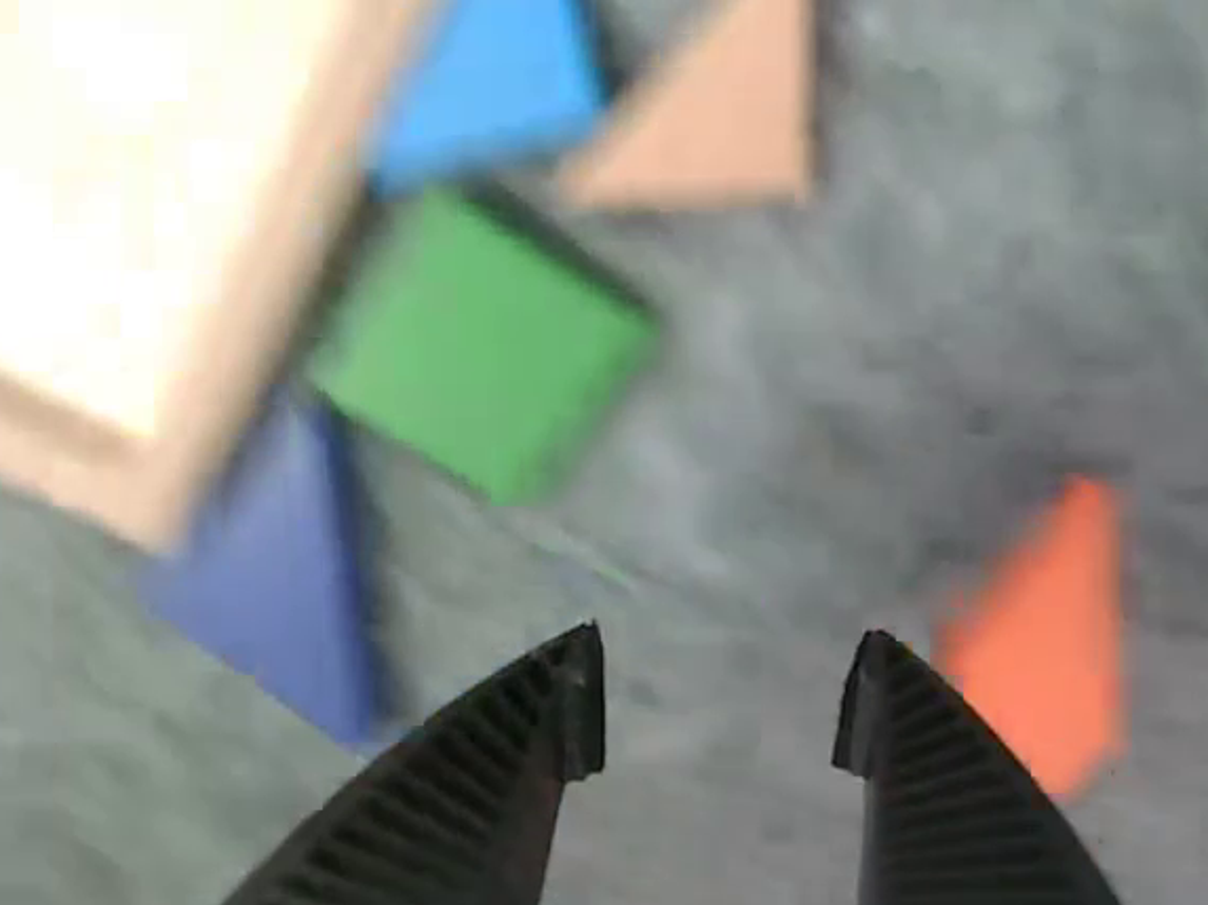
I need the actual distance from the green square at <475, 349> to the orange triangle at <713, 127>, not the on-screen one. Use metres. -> approximately 0.044 metres
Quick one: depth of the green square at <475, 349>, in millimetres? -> approximately 136 millimetres
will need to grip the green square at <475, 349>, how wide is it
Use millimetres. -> approximately 40 millimetres
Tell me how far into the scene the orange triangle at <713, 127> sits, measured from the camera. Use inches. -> approximately 4.9 inches
